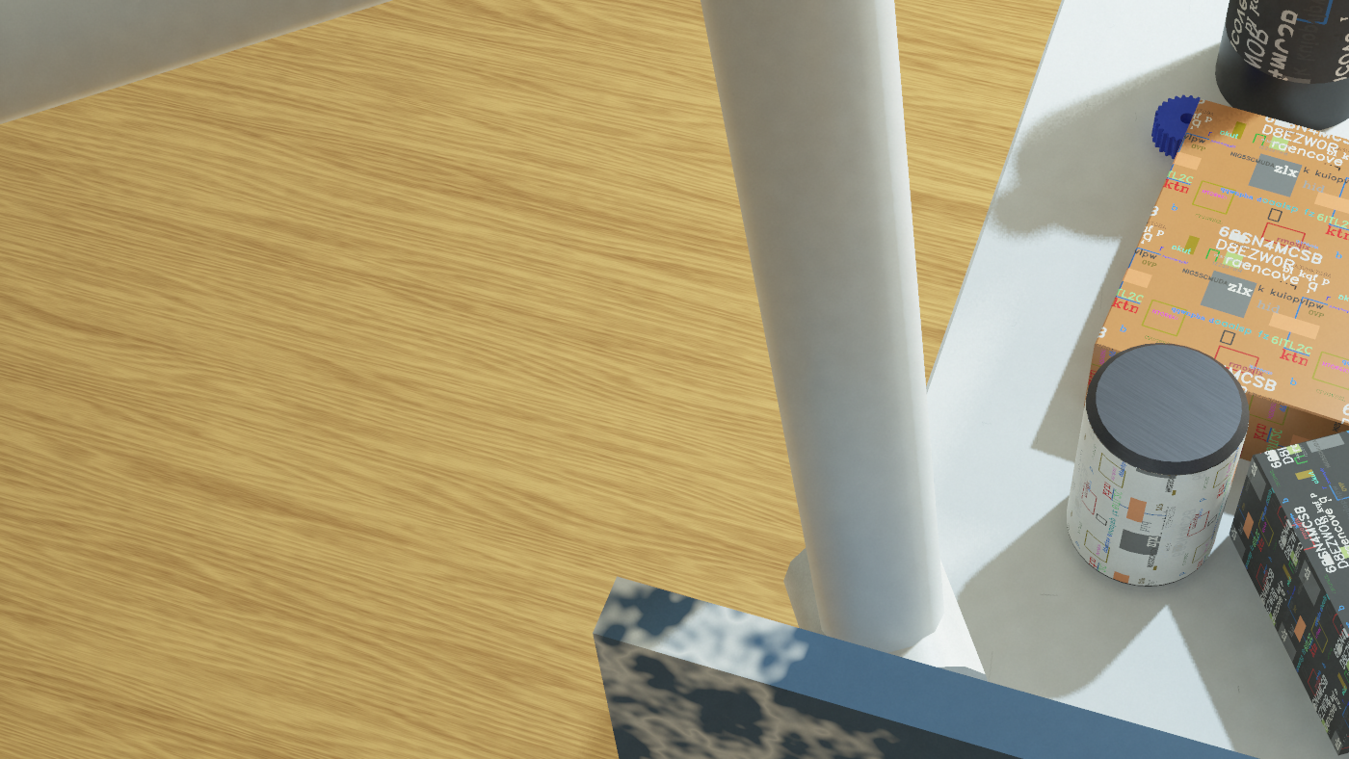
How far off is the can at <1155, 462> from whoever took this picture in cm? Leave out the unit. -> 90.9
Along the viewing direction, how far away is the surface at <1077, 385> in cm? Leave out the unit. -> 106.8
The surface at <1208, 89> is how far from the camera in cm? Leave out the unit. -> 118.5
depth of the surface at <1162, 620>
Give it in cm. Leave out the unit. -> 98.4
